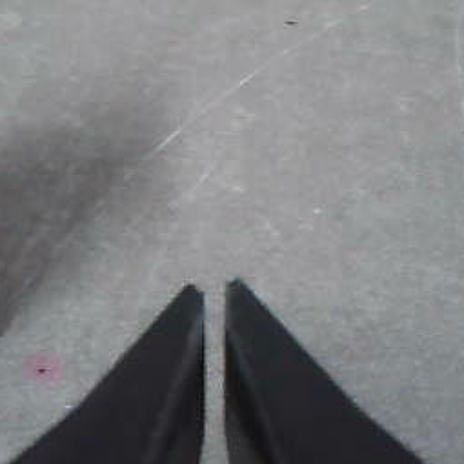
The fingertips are 11.4 centimeters off the work surface.
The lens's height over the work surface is 20.7 centimeters.
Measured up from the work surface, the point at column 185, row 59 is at 0.0 centimeters.
